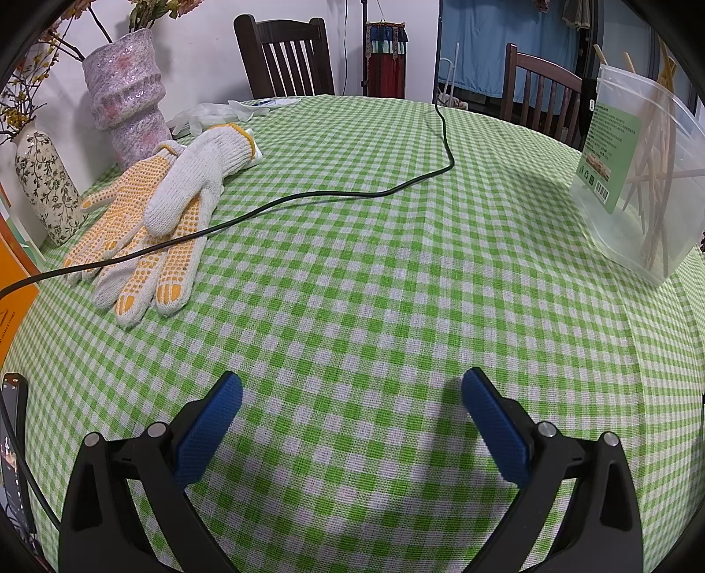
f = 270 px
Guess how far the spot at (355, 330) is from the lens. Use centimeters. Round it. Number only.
13
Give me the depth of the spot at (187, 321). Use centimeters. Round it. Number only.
14
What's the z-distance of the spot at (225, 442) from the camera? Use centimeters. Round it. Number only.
10
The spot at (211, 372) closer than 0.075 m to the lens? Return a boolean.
false
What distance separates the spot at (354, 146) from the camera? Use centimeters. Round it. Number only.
26
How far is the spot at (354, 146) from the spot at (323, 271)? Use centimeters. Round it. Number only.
18
